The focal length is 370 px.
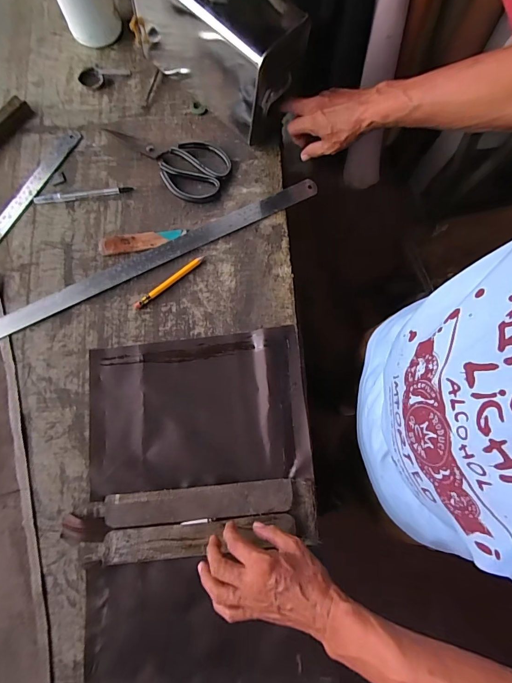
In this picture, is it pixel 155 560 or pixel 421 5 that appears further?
pixel 421 5

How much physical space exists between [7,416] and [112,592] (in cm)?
26.7

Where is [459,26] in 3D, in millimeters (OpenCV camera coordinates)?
(755, -1172, 1377)

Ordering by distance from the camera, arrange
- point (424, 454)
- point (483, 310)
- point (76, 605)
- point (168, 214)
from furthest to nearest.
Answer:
point (168, 214), point (76, 605), point (424, 454), point (483, 310)

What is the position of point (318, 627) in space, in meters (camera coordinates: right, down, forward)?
(0.060, 0.274, 0.350)

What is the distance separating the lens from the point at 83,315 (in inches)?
21.17

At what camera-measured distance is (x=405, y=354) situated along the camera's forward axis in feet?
1.124

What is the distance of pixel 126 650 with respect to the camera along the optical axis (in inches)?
17.34

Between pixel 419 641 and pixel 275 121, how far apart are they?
2.207 feet

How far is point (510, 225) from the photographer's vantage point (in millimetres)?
779

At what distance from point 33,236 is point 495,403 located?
0.630 m

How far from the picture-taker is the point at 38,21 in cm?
66.4

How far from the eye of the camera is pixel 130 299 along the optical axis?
21.40 inches

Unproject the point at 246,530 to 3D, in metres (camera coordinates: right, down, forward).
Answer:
(-0.013, 0.240, 0.466)

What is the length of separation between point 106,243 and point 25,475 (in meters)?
0.345

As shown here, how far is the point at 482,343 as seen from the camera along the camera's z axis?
25.8 cm

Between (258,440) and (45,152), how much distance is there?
0.574m

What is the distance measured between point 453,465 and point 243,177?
1.676ft

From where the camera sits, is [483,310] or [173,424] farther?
[173,424]

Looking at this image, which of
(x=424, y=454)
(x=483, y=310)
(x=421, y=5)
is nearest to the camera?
(x=483, y=310)

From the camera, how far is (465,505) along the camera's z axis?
0.277 m

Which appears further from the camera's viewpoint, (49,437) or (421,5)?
(421,5)

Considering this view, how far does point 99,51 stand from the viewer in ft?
2.125
